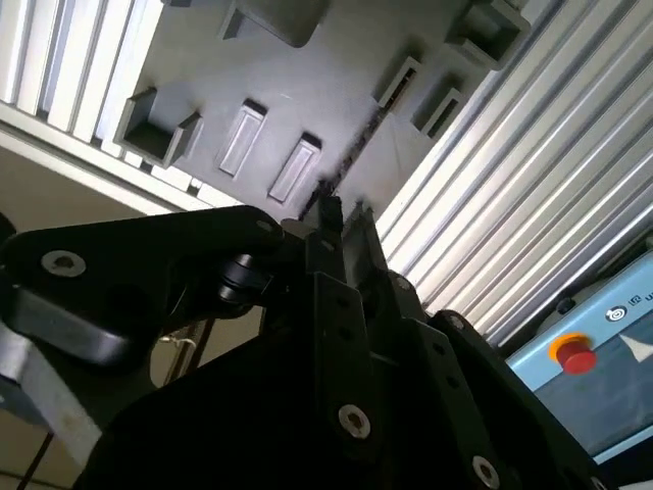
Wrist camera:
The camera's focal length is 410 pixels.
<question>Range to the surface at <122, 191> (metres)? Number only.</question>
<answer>0.330</answer>
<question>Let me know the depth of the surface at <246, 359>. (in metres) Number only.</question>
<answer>0.076</answer>
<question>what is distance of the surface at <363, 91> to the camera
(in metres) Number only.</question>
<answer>0.285</answer>
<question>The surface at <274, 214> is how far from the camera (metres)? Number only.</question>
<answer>0.333</answer>
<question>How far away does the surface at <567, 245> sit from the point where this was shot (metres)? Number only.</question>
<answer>0.358</answer>
